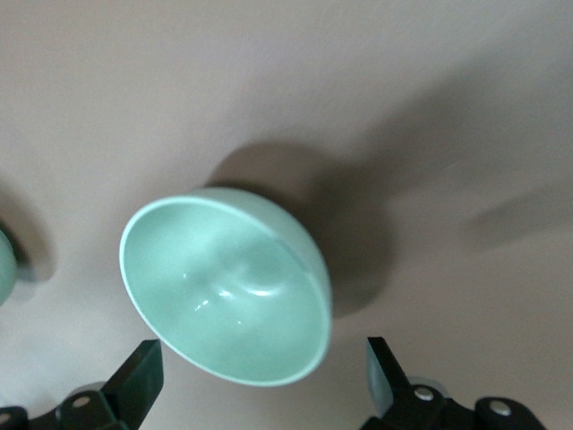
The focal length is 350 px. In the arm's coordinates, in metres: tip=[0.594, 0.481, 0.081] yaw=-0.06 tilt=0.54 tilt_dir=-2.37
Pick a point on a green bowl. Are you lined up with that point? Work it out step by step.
Green bowl: pixel (226, 275)
Going straight down, the gripper lands at: (306, 268)
Offset right in the picture ≈ -0.057 m
Offset up in the picture ≈ -0.018 m
Picture right, in the arm's axes = (cos(yaw), sin(yaw)) = (cos(-0.06), sin(-0.06)) = (0.998, -0.060)
Picture up, in the arm's axes = (-sin(yaw), cos(yaw)) = (0.060, 0.998)
Move = offset right × picture right + offset up × picture up = -0.057 × (0.998, -0.060) + (-0.018) × (0.060, 0.998) = (-0.058, -0.015) m
Target = tip + move = (0.594, 0.481) + (-0.058, -0.015) = (0.536, 0.466) m
Distance to move = √((-0.058)² + (-0.015)²) = 0.060 m
Lined up (within 0.02 m)? 0.060 ≥ 0.02, so no
